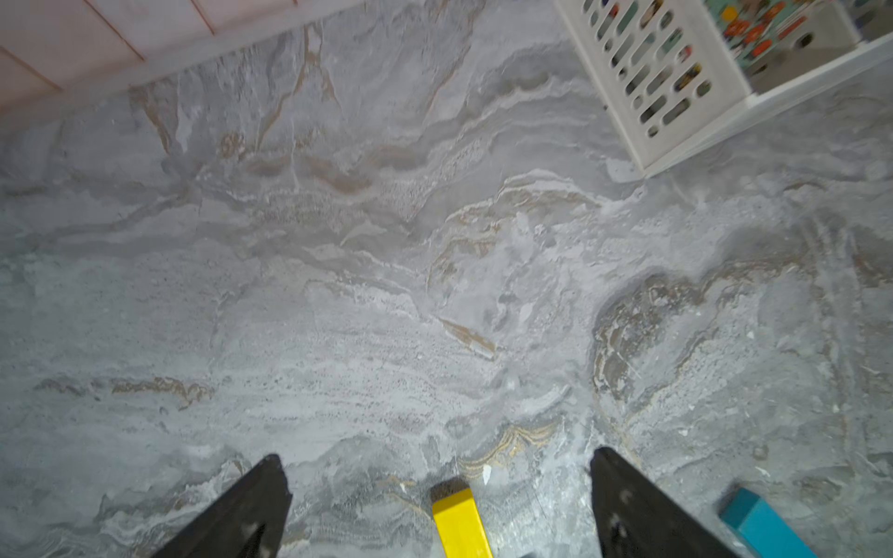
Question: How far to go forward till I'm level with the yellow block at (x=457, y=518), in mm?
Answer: 60 mm

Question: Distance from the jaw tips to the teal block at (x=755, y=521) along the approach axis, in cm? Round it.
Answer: 7 cm

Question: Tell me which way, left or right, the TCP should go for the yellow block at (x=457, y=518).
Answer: right

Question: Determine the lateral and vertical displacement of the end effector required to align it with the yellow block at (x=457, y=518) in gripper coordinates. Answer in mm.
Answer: right by 13 mm, down by 139 mm

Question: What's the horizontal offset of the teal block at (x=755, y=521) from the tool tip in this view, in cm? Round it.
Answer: right by 23 cm

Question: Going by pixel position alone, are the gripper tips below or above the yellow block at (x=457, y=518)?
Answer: above

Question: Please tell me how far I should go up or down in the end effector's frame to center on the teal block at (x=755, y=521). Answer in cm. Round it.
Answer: down by 16 cm

